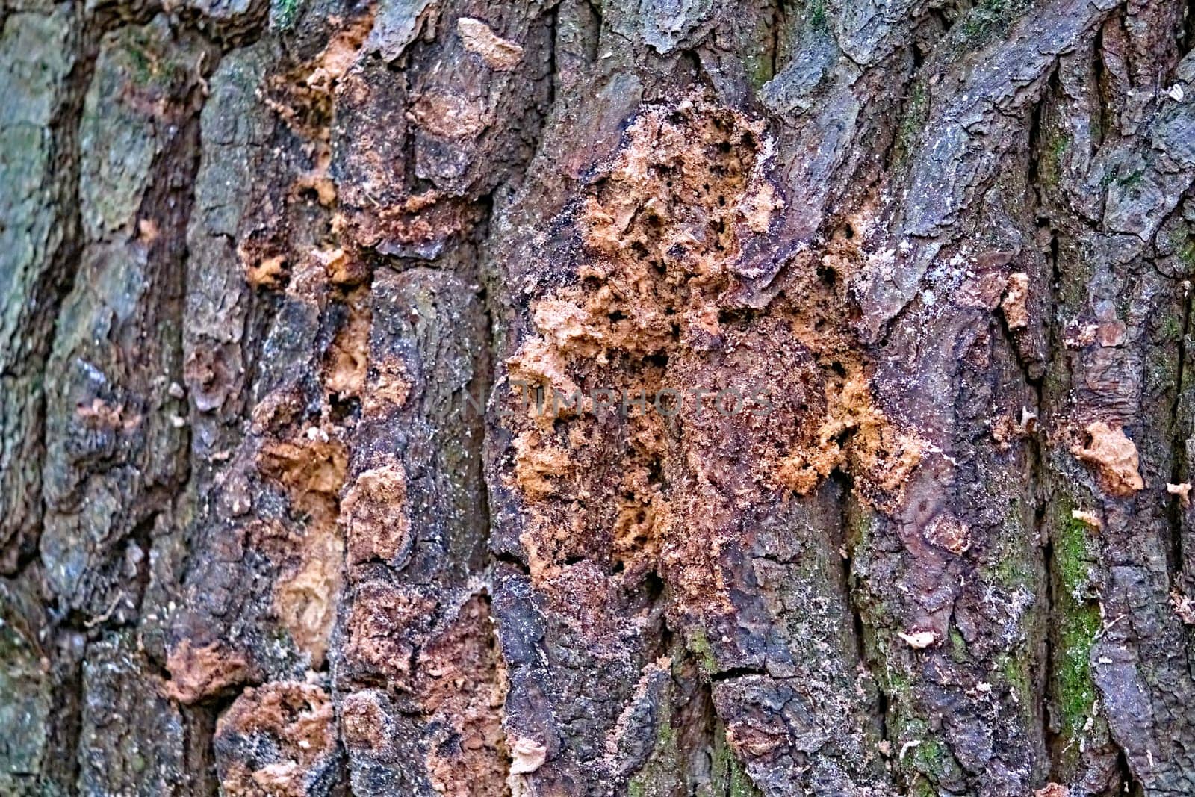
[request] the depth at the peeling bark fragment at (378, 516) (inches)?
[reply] 19.1
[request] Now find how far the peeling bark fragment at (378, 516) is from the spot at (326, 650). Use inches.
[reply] 2.3
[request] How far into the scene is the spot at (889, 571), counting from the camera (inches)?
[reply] 18.0
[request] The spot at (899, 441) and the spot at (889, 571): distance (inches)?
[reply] 1.7
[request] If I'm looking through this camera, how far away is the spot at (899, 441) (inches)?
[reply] 17.9
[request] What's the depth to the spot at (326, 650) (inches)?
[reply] 19.9
